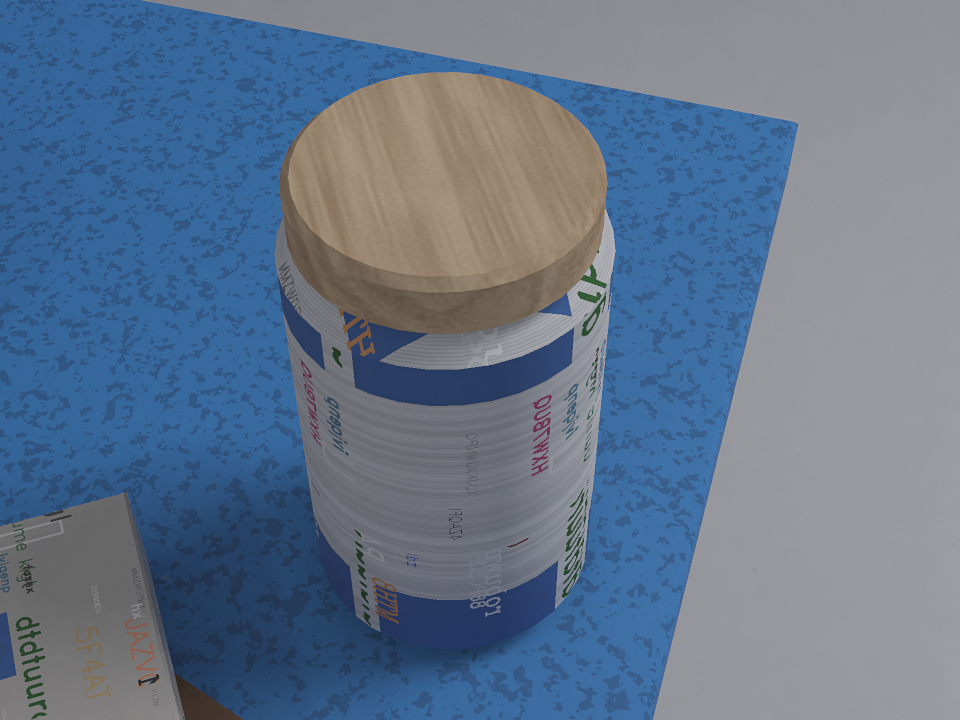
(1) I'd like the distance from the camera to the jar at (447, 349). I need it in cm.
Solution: 27.2 centimeters
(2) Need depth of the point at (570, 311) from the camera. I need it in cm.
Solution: 27.9 centimeters
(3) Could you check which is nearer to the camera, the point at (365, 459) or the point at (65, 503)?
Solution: the point at (365, 459)
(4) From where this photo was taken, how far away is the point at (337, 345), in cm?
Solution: 27.6 centimeters
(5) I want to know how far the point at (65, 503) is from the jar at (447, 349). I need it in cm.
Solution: 15.9 centimeters
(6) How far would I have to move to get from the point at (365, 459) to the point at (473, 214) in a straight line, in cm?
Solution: 6.0 centimeters
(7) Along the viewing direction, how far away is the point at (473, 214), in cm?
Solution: 27.1 centimeters
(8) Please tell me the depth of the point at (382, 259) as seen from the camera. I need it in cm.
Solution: 26.3 centimeters
